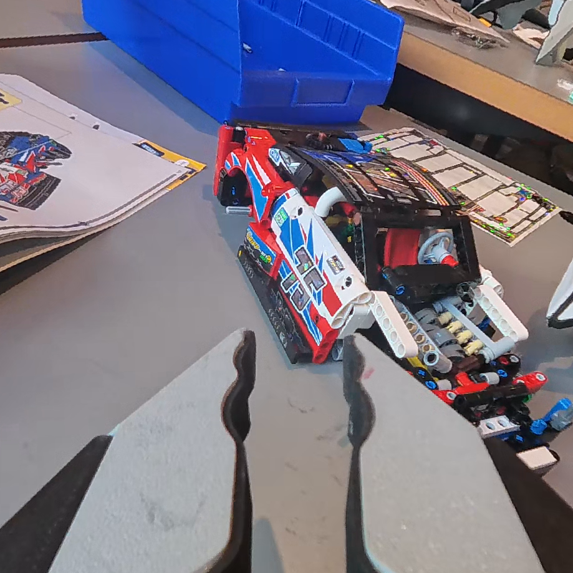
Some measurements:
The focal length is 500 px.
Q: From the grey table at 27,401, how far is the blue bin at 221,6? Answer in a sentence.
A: The distance is about 0.358m.
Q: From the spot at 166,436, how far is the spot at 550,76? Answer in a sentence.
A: The distance is about 0.747m.
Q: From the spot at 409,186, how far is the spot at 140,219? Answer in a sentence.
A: The distance is about 0.166m.
